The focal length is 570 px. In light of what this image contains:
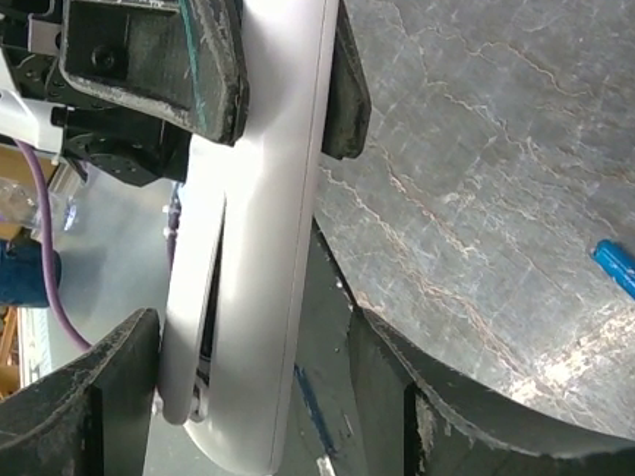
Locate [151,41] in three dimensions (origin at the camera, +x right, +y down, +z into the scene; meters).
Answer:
(-0.041, -0.048, 0.138)

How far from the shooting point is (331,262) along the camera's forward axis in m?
0.376

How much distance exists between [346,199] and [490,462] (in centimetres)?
32.2

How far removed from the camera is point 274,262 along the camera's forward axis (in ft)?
0.398

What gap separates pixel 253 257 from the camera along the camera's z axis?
12.0cm

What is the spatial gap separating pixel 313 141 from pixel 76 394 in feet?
0.217

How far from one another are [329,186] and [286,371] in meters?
0.271

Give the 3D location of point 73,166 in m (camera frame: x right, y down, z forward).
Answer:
(-0.330, -0.097, 0.747)

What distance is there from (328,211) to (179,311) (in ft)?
0.870

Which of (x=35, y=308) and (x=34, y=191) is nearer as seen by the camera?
(x=34, y=191)

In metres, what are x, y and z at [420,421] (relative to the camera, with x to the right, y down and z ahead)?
(0.015, 0.026, 0.084)

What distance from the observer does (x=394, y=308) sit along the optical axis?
1.091 ft

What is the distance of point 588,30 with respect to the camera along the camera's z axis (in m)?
0.281

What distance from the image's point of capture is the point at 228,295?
0.123 m

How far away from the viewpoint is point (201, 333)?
12.6cm

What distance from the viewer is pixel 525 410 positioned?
0.280 feet

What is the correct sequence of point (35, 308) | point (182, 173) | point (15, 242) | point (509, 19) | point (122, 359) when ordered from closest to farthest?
point (122, 359)
point (509, 19)
point (182, 173)
point (15, 242)
point (35, 308)

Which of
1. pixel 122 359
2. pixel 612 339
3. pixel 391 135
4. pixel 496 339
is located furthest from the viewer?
pixel 391 135

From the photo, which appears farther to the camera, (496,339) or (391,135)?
(391,135)

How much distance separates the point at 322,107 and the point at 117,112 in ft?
0.937

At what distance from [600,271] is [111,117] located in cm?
29.3

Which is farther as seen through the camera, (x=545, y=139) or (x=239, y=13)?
(x=545, y=139)

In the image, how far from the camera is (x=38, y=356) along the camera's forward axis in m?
0.757
